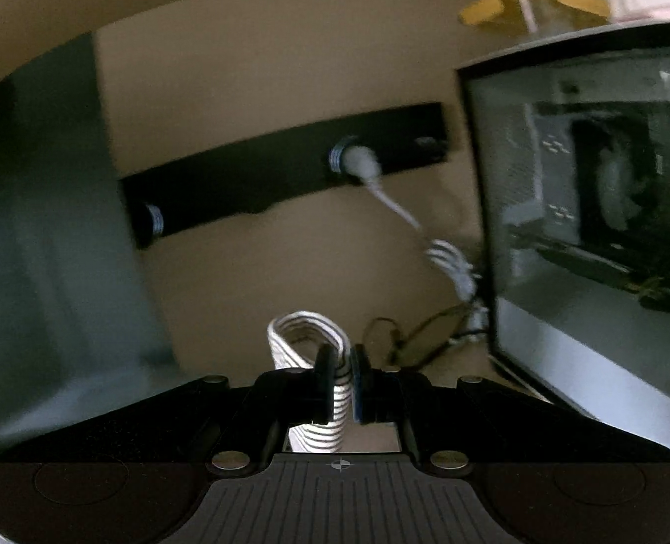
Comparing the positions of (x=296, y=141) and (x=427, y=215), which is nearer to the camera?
(x=296, y=141)

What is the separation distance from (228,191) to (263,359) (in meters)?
0.219

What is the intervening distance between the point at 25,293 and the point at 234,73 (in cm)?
31.9

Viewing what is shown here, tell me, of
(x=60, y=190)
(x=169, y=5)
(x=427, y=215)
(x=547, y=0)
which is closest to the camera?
(x=60, y=190)

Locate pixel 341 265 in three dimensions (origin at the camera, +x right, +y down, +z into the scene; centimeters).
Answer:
(0.8, -0.8, 46.9)

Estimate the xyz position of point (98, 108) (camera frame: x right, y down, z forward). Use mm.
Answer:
(-169, -115, 204)

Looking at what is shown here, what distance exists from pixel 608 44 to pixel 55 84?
407 millimetres

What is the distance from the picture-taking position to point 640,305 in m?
0.237

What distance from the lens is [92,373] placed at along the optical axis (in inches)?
9.38

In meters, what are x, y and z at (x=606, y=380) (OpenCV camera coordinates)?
(0.266, 0.108, 0.280)

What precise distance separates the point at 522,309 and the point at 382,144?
266 millimetres

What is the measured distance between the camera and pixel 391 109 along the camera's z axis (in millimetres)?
423

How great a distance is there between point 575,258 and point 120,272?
1.279 ft

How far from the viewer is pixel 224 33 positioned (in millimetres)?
355

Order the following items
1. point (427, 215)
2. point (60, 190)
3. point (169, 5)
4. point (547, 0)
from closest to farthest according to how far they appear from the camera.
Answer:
point (60, 190) < point (547, 0) < point (169, 5) < point (427, 215)

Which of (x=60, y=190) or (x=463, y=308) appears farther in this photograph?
(x=463, y=308)

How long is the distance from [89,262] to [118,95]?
0.805 feet

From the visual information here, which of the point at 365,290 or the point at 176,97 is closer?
the point at 176,97

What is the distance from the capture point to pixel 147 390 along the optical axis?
0.824ft

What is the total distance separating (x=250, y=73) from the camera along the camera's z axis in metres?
0.376

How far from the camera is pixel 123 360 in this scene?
0.242m

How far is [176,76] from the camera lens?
35.6 cm

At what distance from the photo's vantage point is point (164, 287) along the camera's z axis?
42.0 centimetres
